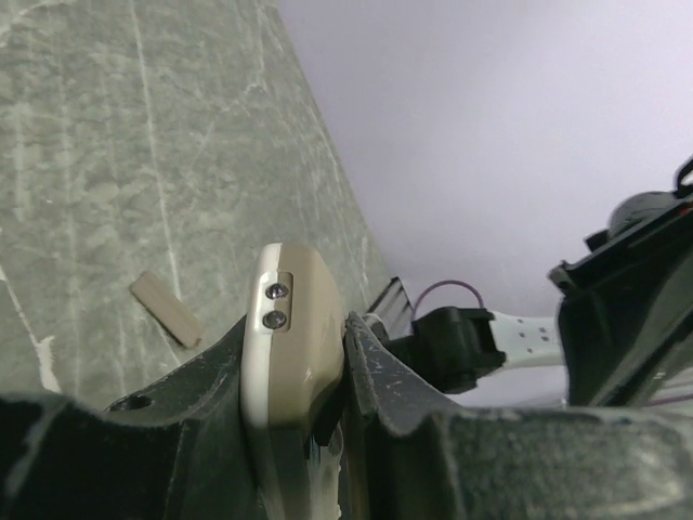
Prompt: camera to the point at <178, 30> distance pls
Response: About 45 cm

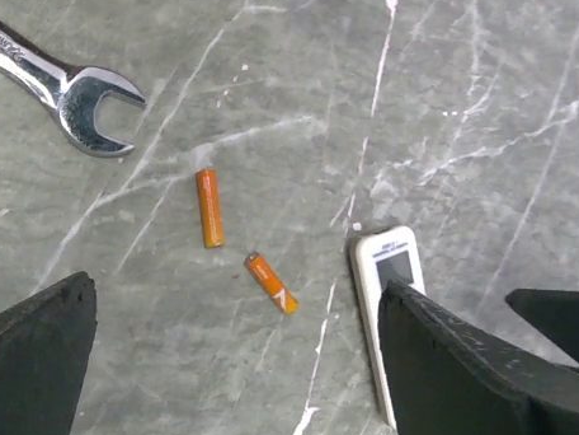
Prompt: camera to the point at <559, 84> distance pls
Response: About 51 cm

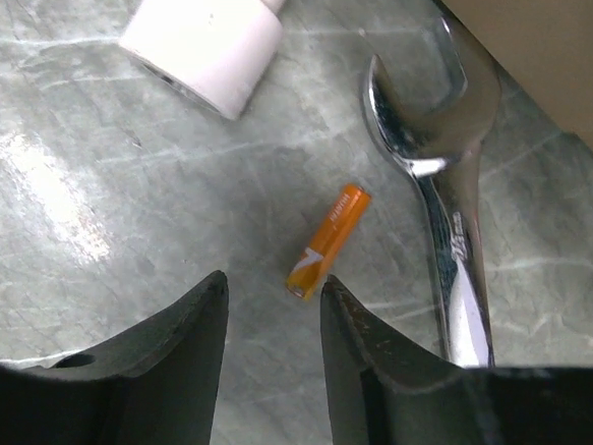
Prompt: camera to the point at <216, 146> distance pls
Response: About 15 cm

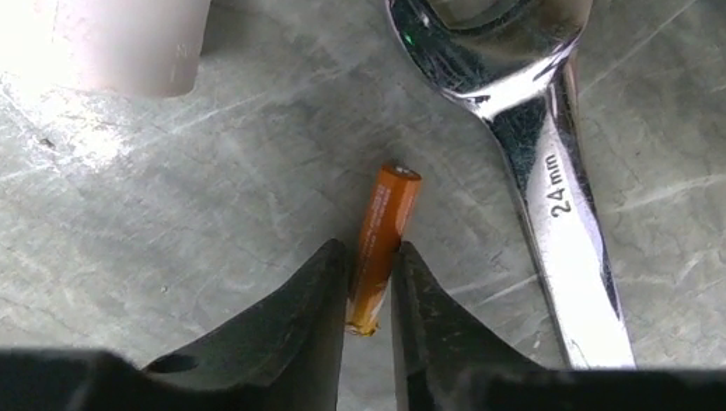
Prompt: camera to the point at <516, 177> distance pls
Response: About 15 cm

